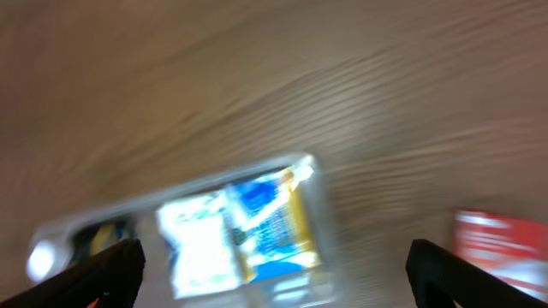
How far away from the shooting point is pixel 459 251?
277 millimetres

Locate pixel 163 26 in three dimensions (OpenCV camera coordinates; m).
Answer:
(-0.152, -0.180, 0.391)

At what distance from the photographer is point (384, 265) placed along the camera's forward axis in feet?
1.033

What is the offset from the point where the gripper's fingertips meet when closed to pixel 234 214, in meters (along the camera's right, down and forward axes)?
(-0.041, 0.033, 0.214)

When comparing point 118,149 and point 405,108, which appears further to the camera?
point 118,149

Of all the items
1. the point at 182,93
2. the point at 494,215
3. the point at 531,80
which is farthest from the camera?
the point at 182,93

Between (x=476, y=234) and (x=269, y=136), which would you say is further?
(x=269, y=136)

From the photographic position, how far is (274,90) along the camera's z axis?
1.155 feet

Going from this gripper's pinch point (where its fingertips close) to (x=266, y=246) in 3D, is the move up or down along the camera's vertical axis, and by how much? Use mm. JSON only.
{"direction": "down", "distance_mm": 67}

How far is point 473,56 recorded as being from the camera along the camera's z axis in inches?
11.90

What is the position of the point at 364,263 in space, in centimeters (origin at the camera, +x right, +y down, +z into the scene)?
(10.7, 12.8, 32.0)

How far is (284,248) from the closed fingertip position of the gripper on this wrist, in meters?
0.215

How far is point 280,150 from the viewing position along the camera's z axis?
1.139 feet

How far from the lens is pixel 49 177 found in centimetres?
42.5

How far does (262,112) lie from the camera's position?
1.162 feet

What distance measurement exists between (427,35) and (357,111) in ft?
0.378

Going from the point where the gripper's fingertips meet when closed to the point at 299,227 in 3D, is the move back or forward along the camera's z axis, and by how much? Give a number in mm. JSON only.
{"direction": "forward", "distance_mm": 203}

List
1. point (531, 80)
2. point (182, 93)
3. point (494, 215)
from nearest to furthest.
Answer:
point (494, 215) < point (531, 80) < point (182, 93)

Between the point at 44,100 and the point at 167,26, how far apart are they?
0.237 m

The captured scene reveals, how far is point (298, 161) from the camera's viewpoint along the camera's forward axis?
34.2cm

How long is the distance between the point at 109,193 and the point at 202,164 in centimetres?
15.3

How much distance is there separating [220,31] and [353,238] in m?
0.314

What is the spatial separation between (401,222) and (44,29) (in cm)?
59.2

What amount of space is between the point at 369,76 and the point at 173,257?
31.3 cm

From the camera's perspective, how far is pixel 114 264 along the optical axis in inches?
3.12

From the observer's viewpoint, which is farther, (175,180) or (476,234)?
(175,180)

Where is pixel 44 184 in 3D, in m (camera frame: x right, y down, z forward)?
(-0.352, 0.049, 0.427)
